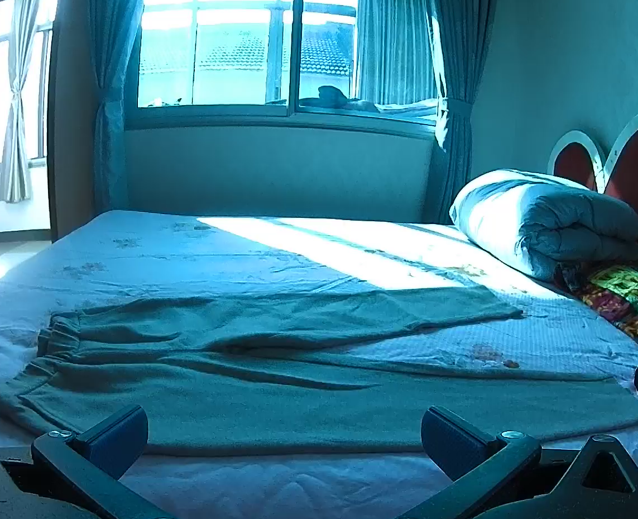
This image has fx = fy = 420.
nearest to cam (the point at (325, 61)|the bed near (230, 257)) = bed near (230, 257)
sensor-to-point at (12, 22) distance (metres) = 2.63
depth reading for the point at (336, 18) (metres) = 2.12
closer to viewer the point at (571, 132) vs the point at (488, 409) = point at (488, 409)
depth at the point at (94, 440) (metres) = 0.09
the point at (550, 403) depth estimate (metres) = 0.48
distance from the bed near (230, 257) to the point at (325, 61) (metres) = 1.64
